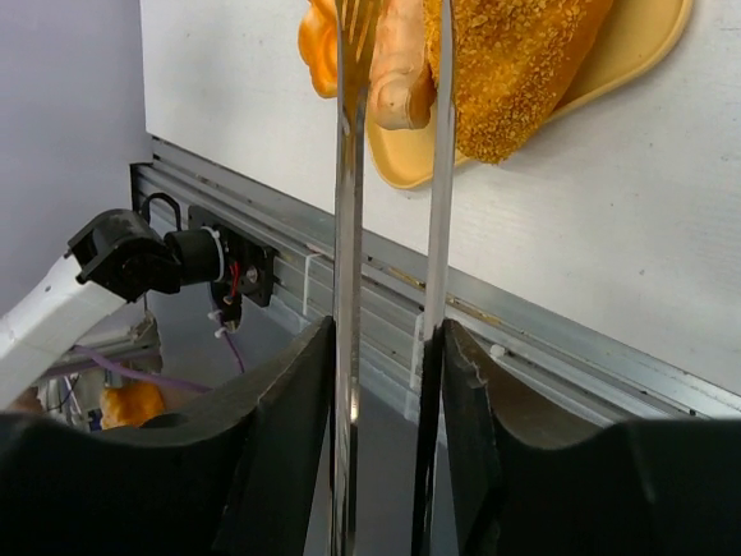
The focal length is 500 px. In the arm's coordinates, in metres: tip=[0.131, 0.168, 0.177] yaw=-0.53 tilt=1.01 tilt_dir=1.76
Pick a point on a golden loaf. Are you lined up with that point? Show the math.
Golden loaf: at (518, 49)
Going straight down, the gripper lands at: (626, 264)
Offset right in the image ≈ -0.029 m
Offset up in the image ≈ 0.100 m
Image right, in the arm's axes = (cos(yaw), sin(yaw)) = (cos(-0.53), sin(-0.53)) = (0.863, -0.506)
Image up, in the arm's axes = (-sin(yaw), cos(yaw)) = (0.506, 0.863)
Move = offset right × image right + offset up × image up = -0.029 × (0.863, -0.506) + 0.100 × (0.506, 0.863) = (0.026, 0.101) m
Target = tip + move = (0.131, 0.168) + (0.026, 0.101) = (0.157, 0.269) m
Distance to move = √(0.026² + 0.101²) = 0.104 m
Lined up (within 0.02 m)? 0.104 ≥ 0.02, so no
